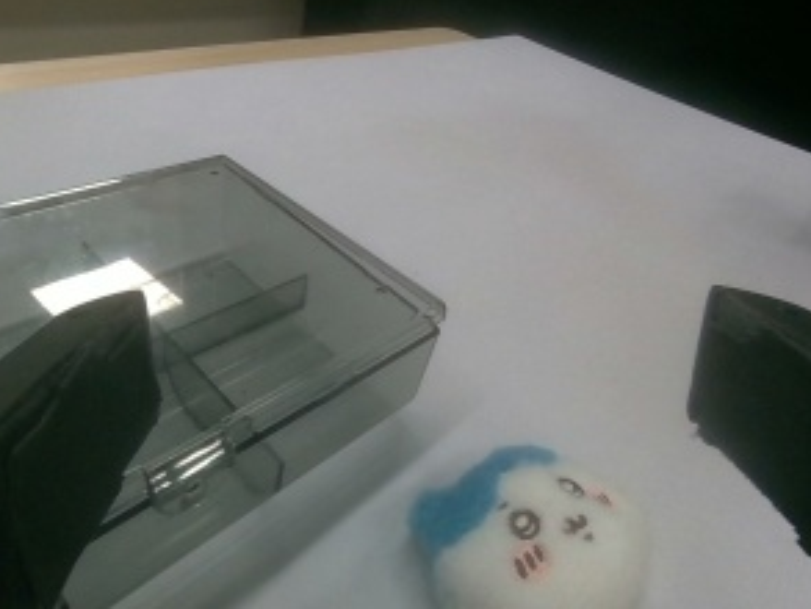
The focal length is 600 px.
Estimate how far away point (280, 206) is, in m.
0.225
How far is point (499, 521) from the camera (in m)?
0.156
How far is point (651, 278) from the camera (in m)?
0.324
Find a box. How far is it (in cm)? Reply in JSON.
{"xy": [294, 330], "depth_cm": 23.8}
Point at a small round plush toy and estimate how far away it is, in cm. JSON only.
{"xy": [532, 535], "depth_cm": 15.3}
